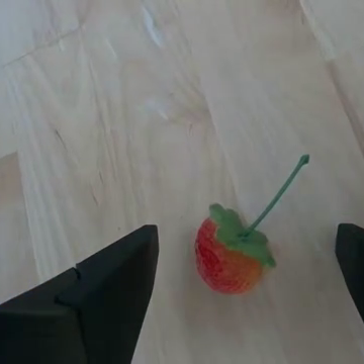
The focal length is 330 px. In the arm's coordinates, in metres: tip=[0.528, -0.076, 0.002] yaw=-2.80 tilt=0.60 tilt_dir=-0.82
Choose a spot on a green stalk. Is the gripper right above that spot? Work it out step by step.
Green stalk: at (277, 197)
Where the gripper would land: (250, 242)
Offset right in the picture ≈ 0.009 m
Offset up in the picture ≈ 0.015 m
Picture right, in the arm's axes = (cos(yaw), sin(yaw)) = (cos(-2.80), sin(-2.80)) = (-0.942, -0.335)
Picture up, in the arm's axes = (-sin(yaw), cos(yaw)) = (0.335, -0.942)
Move = offset right × picture right + offset up × picture up = 0.009 × (-0.942, -0.335) + 0.015 × (0.335, -0.942) = (-0.003, -0.017) m
Goal = tip + move = (0.528, -0.076) + (-0.003, -0.017) = (0.525, -0.093) m
Length of the move = √((-0.003)² + (-0.017)²) = 0.017 m
Lined up (within 0.02 m)? 0.017 < 0.02, so yes
